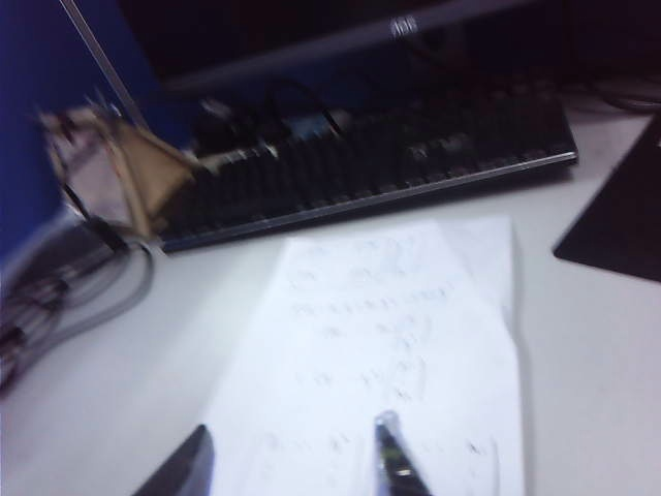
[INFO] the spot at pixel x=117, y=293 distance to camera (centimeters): 51.5
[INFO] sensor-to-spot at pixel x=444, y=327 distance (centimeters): 32.0
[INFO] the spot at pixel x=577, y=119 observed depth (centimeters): 47.2
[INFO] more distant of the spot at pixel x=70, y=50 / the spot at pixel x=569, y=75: spot at pixel x=70, y=50
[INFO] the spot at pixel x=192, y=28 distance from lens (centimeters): 50.4
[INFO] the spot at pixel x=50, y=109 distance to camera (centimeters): 65.9
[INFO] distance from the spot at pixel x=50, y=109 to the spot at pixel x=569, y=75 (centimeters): 67.3
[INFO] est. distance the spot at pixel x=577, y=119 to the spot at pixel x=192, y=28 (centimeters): 41.0
